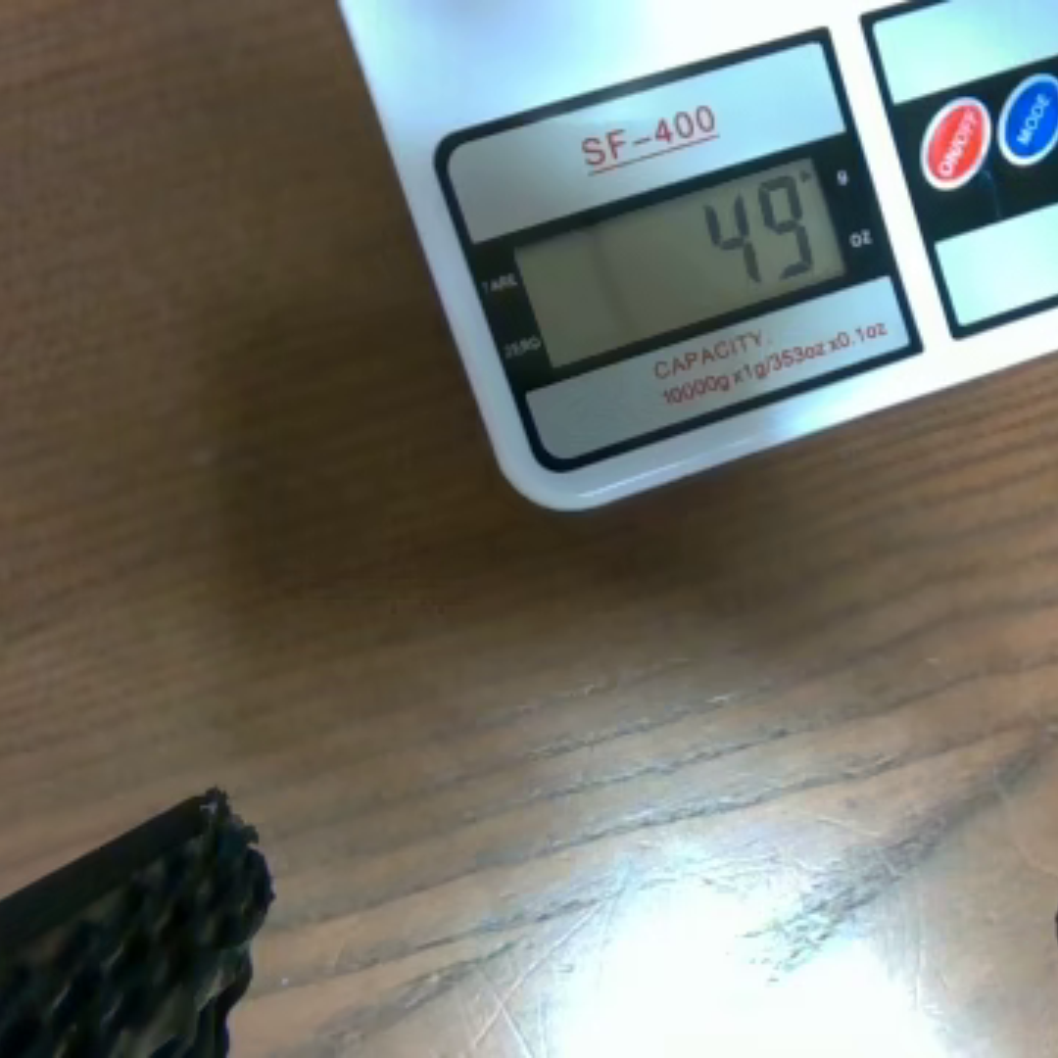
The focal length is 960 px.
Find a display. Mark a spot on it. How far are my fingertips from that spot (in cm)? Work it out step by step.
Where the fingertips would meet: pixel (661, 868), depth ≈ 9.5 cm
Display: pixel (733, 245), depth ≈ 15.4 cm
Forward = object depth − fingertip depth = 15.4 − 9.5 = 5.9 cm
Right of the fingertips ≈ 1.1 cm
Down from the fingertips ≈ -8.0 cm
Total distance = √(forward² + right² + down²) = √(5.9² + 1.1² + (-8.0)²) = 10.0 cm
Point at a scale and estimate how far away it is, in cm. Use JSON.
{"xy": [777, 210], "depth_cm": 15.4}
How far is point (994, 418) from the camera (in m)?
0.177
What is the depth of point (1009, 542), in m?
0.176
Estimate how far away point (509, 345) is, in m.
0.149
